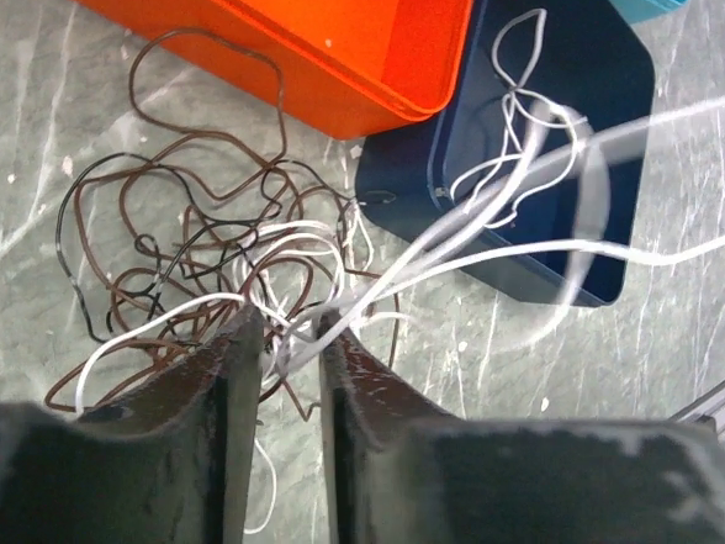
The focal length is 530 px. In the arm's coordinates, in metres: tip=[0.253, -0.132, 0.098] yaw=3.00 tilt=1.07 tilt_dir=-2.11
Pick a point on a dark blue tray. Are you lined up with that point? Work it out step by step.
Dark blue tray: pixel (594, 72)
Going straight down, the gripper lands at: (168, 301)
Error right in the picture ~ 0.303 m
Error up in the picture ~ 0.163 m
Picture right, in the arm's axes = (cos(yaw), sin(yaw)) = (cos(3.00), sin(3.00)) = (-0.990, 0.141)
Picture up, in the arm's axes = (-sin(yaw), cos(yaw)) = (-0.141, -0.990)
Move = error right * picture right + error up * picture up = 0.303 * (-0.990, 0.141) + 0.163 * (-0.141, -0.990) = (-0.323, -0.119) m
New position = tip + move = (0.253, -0.132) + (-0.323, -0.119) = (-0.070, -0.251) m
Length of the move = sqrt((-0.323)**2 + (-0.119)**2) = 0.344 m
Lined up (within 0.02 m)? 0.344 >= 0.02, so no
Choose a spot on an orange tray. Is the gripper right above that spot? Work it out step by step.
Orange tray: pixel (354, 16)
Going straight down, the gripper lands at: (168, 301)
Error right in the picture ~ 0.095 m
Error up in the picture ~ 0.149 m
Picture right, in the arm's axes = (cos(yaw), sin(yaw)) = (cos(3.00), sin(3.00)) = (-0.990, 0.141)
Picture up, in the arm's axes = (-sin(yaw), cos(yaw)) = (-0.141, -0.990)
Move = error right * picture right + error up * picture up = 0.095 * (-0.990, 0.141) + 0.149 * (-0.141, -0.990) = (-0.115, -0.134) m
New position = tip + move = (0.253, -0.132) + (-0.115, -0.134) = (0.138, -0.266) m
Length of the move = sqrt((-0.115)**2 + (-0.134)**2) = 0.177 m
Lined up (within 0.02 m)? 0.177 >= 0.02, so no
